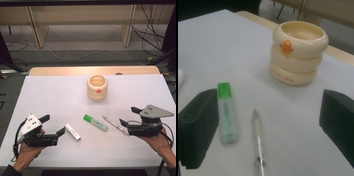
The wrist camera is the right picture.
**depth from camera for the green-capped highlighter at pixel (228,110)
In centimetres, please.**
Approximately 25.4 cm.

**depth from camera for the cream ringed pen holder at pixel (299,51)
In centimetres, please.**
Approximately 26.6 cm.

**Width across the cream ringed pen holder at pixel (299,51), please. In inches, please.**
3.8 in wide.

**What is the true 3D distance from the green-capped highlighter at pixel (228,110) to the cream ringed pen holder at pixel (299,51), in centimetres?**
It comes to 15.2 cm.

